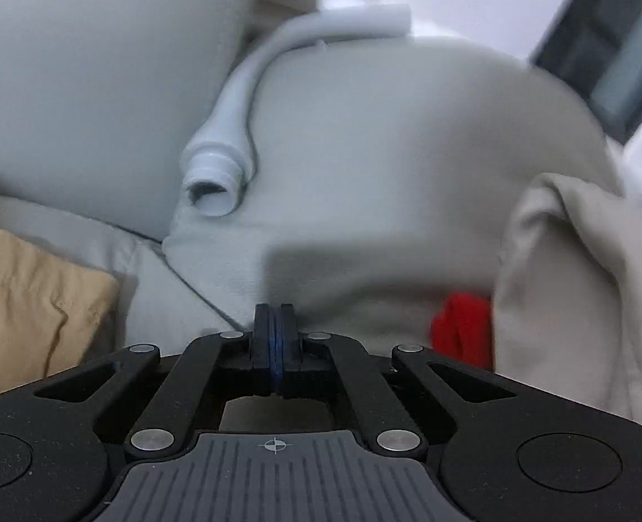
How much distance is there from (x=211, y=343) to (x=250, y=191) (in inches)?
4.74

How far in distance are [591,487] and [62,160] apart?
0.251m

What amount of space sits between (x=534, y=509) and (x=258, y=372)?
0.218 ft

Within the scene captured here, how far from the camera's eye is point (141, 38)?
180mm

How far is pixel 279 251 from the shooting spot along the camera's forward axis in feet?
0.578

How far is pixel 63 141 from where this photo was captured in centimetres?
18.8

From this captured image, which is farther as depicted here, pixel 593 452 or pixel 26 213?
pixel 26 213

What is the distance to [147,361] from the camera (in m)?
0.083

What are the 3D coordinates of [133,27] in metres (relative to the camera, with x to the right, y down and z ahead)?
(-0.095, -0.122, 0.177)

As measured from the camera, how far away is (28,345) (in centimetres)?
15.8

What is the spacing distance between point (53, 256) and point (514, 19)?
43.3 cm

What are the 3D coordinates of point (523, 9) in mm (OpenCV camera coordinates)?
(206, -242, 319)

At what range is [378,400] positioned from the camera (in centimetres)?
7.4

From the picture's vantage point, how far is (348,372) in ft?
0.281

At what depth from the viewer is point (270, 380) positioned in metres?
0.095

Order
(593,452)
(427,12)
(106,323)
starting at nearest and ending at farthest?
(593,452), (106,323), (427,12)

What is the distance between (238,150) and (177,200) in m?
0.048

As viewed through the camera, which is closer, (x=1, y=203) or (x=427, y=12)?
(x=1, y=203)

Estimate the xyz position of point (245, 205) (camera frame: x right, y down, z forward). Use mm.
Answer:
(-37, -27, 199)

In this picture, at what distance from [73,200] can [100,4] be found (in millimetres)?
112

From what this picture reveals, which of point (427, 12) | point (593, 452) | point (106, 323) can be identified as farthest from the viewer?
point (427, 12)

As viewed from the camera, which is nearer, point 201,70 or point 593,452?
point 593,452

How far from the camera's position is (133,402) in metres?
0.073
